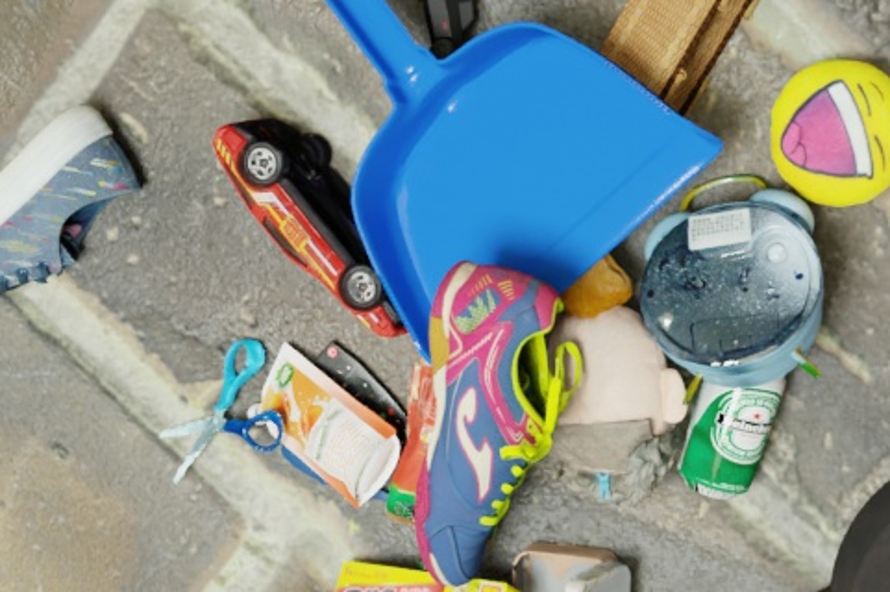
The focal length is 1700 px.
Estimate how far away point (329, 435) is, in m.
1.212
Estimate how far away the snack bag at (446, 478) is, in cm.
120.9
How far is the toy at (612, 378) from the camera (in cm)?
115.5
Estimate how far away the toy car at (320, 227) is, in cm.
118.5
